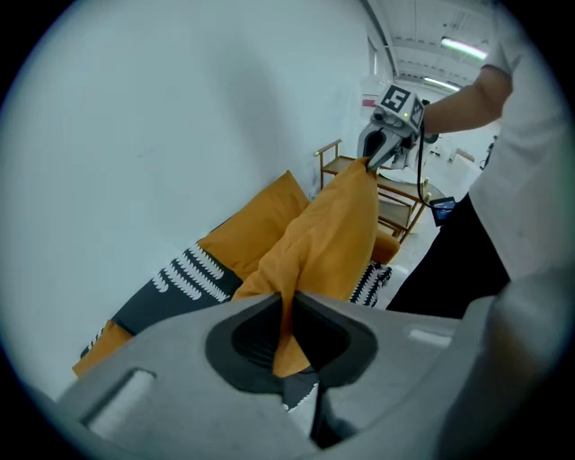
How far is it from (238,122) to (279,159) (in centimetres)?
30.2

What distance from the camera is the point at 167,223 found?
0.41 metres

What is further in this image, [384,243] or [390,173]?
[390,173]

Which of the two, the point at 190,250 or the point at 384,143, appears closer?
the point at 384,143

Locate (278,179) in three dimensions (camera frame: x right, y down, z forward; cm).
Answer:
(-5.4, -26.0, 68.1)

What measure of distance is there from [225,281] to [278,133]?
798 millimetres

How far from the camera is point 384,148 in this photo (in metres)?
0.23

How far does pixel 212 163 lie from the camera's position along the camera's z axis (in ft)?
1.50

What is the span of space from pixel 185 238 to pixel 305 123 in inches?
36.37

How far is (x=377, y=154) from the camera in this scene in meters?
0.24

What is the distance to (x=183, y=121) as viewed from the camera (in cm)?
30.7

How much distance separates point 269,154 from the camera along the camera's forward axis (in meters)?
0.64

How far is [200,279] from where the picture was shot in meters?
0.51

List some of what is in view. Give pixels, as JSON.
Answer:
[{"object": "cushion", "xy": [333, 231]}]

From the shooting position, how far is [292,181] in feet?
2.24

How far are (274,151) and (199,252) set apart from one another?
608 millimetres

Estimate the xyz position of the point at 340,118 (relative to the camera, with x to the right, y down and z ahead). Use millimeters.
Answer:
(465, -1000, 973)
